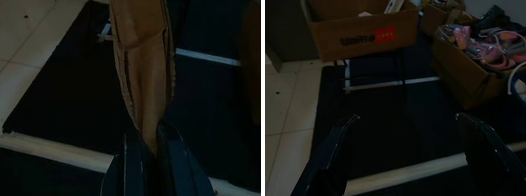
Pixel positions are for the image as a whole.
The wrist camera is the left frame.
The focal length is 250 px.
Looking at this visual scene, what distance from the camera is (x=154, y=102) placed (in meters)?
0.11

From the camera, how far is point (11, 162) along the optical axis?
33.36 inches

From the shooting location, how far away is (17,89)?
1.04 m

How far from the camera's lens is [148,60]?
115mm

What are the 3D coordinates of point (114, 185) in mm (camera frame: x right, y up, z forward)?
(-4, -26, 73)

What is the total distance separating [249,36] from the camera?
97.2 centimetres

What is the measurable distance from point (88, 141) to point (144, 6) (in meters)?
0.81

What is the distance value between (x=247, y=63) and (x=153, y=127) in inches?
40.11

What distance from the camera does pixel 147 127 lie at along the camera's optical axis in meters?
0.10

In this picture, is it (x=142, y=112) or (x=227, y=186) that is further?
(x=227, y=186)

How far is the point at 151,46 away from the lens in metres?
0.12

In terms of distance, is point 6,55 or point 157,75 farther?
point 6,55

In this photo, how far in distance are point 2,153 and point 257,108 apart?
0.93 metres

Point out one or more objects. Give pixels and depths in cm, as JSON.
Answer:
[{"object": "cardboard scrap", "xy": [144, 43], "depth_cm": 11.8}]

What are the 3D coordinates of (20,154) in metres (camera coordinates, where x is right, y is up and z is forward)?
(-0.387, -0.196, 0.865)

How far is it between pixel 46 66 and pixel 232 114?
0.82 meters

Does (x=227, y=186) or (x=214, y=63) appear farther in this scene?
(x=214, y=63)

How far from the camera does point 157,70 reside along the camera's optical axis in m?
0.11
